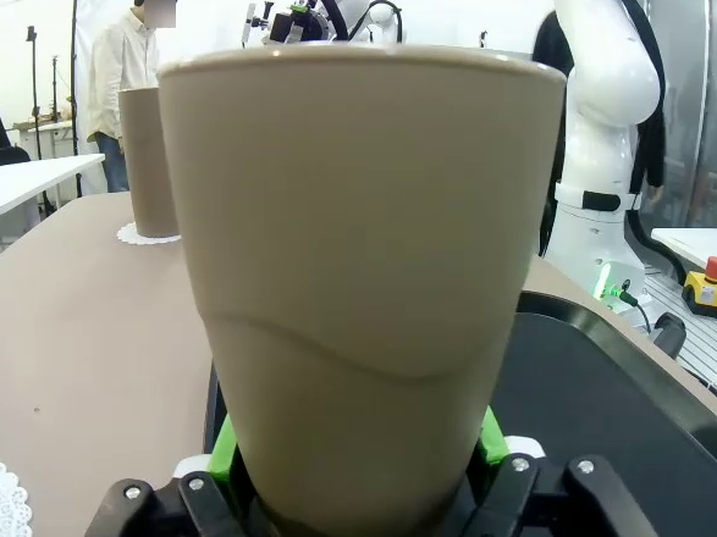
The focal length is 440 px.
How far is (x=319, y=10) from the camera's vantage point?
2.141ft

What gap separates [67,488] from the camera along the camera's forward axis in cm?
15.0

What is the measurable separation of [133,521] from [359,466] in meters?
0.052

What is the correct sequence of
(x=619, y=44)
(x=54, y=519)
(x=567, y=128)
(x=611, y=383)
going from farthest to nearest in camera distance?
(x=567, y=128)
(x=619, y=44)
(x=611, y=383)
(x=54, y=519)

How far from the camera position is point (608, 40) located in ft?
1.458

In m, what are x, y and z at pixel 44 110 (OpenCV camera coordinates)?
(-2.971, -1.492, 3.261)

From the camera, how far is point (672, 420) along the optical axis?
201mm

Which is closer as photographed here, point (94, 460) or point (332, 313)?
point (332, 313)

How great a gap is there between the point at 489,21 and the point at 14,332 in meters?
3.287

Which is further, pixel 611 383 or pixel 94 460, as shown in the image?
pixel 611 383

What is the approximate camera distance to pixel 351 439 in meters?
0.079

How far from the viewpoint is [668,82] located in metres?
2.377

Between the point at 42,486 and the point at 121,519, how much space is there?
123mm

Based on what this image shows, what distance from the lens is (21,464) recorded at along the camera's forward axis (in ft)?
0.505

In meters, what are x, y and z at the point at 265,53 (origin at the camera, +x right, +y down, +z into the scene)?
(-0.012, -0.028, 0.052)

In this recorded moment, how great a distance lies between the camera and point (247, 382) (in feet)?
0.260

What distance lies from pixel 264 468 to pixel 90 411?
163 millimetres

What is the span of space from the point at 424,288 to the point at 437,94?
28 millimetres

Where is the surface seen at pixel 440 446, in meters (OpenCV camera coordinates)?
(0.017, 0.037, 0.086)

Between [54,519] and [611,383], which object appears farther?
[611,383]

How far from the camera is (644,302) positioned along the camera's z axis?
2.063 feet

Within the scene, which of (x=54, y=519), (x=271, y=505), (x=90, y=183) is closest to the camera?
(x=271, y=505)

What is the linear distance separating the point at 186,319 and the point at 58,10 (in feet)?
15.434
